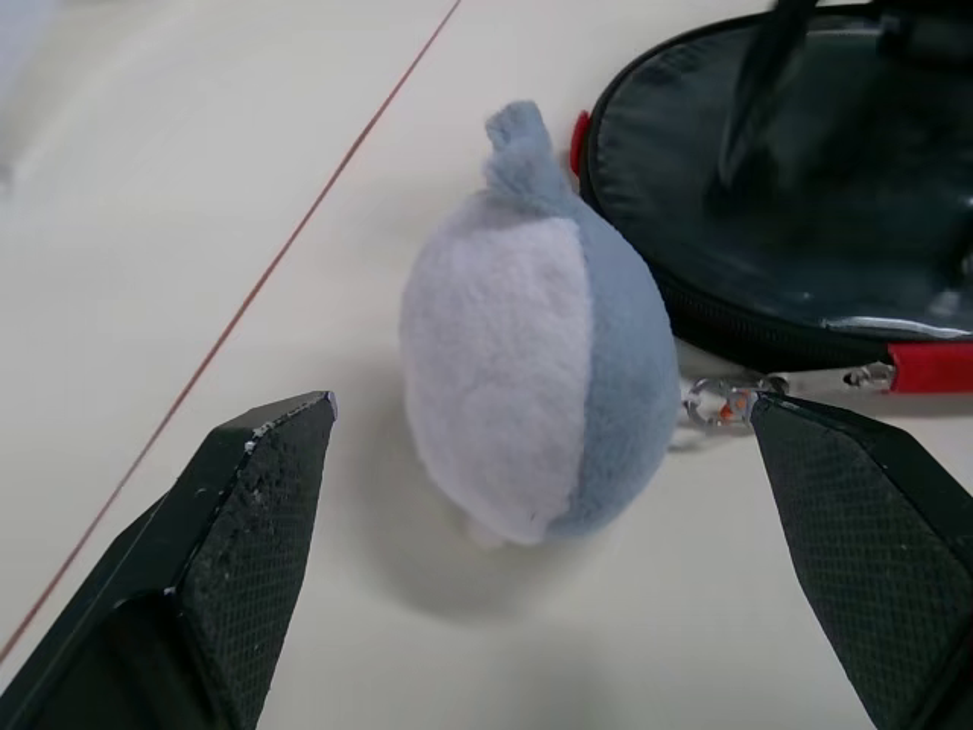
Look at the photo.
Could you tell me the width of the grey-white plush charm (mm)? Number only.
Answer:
61
